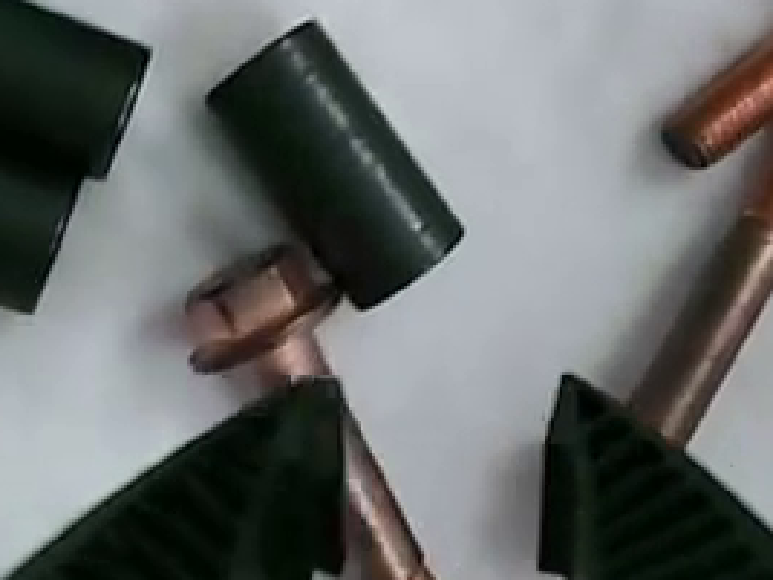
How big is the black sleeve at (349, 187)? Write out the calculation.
Real span ≈ 3.4 cm
Endpoints: (254, 54), (414, 278)
Span in pixels = √((414 - 254)² + (278 - 54)²) = 275 px
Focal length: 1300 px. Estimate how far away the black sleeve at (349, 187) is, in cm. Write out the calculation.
Distance from the camera = focal length · real span / span in pixels = 1300 · 3.4 / 275 = 16.1 cm
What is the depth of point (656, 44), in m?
0.191
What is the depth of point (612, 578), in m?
0.101
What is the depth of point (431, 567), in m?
0.178
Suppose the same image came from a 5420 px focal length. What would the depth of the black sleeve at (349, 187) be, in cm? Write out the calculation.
Distance from the camera = focal length · real span / span in pixels = 5420 · 3.4 / 275 = 67.0 cm
